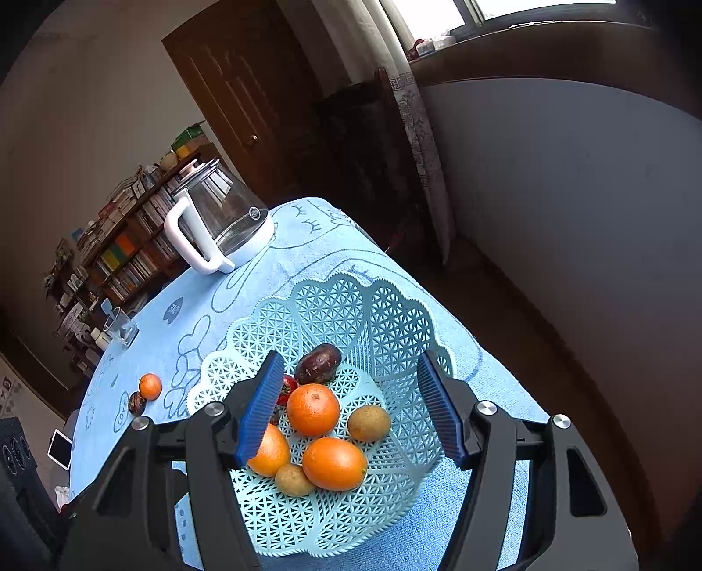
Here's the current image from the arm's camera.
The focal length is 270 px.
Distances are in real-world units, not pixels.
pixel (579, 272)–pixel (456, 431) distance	68.1 centimetres
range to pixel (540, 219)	56.3 centimetres
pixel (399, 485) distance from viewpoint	11.5 centimetres
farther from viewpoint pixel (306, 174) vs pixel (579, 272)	Pixel (306, 174)
